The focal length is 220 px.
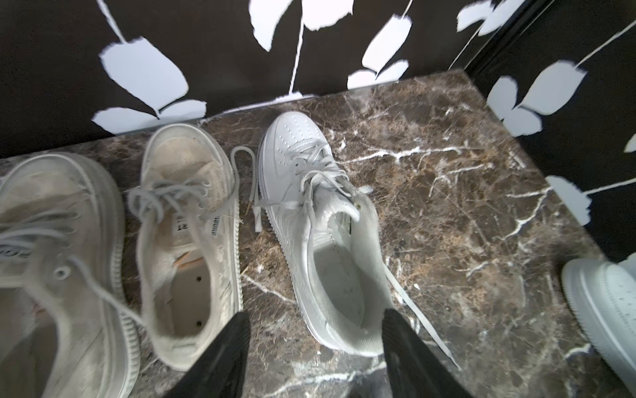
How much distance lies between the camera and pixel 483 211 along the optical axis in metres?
0.372

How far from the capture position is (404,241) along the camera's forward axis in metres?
0.325

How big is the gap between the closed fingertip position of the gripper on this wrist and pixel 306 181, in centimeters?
13.0

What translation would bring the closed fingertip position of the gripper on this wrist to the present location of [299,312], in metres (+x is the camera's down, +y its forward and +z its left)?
(0.081, 0.168, 0.015)

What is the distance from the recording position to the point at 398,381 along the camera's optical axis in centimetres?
8.1

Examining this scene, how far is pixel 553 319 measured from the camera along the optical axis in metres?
0.322

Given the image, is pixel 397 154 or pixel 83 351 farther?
pixel 397 154

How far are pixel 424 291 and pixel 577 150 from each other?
1.443 feet

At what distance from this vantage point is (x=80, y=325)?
0.171 metres

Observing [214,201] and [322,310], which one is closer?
[322,310]

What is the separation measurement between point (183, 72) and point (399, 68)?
0.388m

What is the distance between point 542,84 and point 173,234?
2.281 ft

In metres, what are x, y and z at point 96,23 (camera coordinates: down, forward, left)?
(-0.155, 0.217, 0.211)

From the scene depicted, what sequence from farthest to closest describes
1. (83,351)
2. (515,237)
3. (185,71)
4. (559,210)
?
1. (559,210)
2. (515,237)
3. (185,71)
4. (83,351)

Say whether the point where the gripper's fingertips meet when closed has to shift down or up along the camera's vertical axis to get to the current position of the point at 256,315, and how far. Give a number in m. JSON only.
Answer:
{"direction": "down", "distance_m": 0.081}

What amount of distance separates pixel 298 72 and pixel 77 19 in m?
0.253

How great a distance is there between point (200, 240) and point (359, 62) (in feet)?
1.216

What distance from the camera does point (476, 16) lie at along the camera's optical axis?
41.2cm

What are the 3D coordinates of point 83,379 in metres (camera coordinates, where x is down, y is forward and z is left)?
(0.131, 0.167, 0.171)

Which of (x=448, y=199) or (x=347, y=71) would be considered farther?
(x=347, y=71)

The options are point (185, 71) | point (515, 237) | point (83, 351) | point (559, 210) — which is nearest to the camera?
point (83, 351)

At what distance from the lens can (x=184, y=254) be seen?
0.225 m

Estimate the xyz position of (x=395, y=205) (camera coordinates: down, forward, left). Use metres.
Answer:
(0.018, 0.345, -0.128)

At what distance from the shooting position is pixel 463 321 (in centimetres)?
29.7

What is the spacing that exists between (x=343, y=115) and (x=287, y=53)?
0.427ft

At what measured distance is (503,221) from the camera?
0.372 meters

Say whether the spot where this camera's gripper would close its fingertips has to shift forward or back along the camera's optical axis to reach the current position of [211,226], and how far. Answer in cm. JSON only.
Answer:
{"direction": "forward", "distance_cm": 12.5}
